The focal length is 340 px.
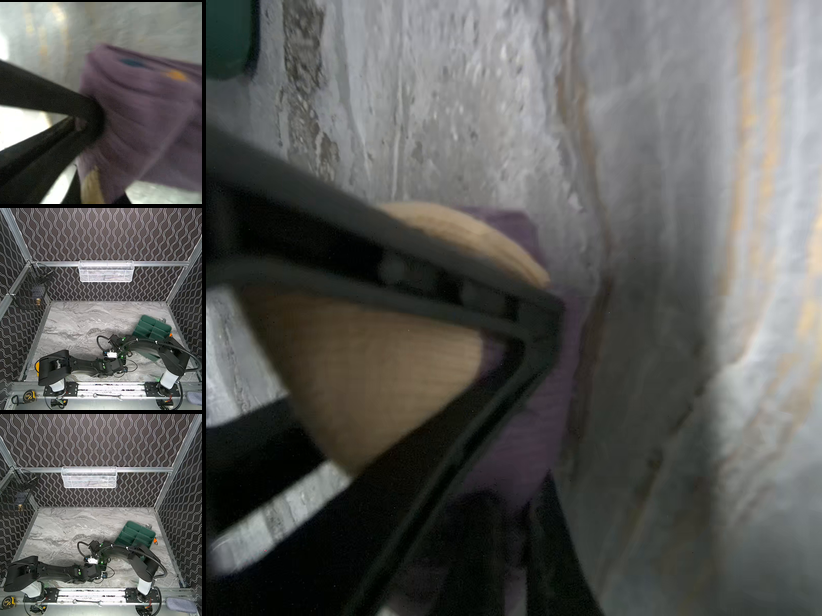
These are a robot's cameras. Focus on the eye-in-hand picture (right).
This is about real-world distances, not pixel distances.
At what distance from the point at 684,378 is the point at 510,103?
66 mm

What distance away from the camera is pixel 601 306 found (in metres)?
0.075

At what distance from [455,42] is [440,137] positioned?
2.0cm

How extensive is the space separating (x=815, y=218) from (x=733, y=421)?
36 millimetres

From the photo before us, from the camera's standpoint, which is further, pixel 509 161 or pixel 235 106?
pixel 235 106

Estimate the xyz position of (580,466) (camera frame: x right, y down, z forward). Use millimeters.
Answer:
(17, 38, 90)

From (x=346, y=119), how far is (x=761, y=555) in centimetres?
15.1

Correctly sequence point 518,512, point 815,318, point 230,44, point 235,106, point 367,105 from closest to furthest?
point 815,318
point 518,512
point 367,105
point 230,44
point 235,106

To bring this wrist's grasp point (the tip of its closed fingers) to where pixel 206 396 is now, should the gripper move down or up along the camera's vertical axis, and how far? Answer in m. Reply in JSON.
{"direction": "down", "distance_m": 0.028}

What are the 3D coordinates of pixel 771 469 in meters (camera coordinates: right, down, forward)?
(0.048, 0.028, 0.064)

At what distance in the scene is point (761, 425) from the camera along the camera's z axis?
0.063 m

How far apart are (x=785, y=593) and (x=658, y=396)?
4.2cm

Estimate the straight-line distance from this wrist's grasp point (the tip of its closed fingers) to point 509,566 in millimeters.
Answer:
23

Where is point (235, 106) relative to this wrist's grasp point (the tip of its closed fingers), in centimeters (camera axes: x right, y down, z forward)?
(-12.5, -13.0, 5.6)

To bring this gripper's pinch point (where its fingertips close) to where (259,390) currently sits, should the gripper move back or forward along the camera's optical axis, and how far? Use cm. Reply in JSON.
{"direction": "forward", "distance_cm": 13.3}

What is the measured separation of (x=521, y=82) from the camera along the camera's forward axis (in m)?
0.073

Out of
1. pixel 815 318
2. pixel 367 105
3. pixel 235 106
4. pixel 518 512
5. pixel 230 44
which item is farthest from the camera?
pixel 235 106

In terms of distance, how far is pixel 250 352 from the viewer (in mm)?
223

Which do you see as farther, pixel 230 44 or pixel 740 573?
pixel 230 44

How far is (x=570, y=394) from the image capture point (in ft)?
0.268

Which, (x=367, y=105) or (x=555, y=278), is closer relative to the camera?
(x=555, y=278)

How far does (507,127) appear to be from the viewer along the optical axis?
0.254 ft

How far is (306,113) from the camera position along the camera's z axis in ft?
0.401

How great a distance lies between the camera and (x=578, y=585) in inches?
2.52

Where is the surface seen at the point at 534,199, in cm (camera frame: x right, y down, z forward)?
(0.5, -2.4, 7.8)

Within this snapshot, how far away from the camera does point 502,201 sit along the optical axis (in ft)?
0.274

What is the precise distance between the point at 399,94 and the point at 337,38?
0.105 feet
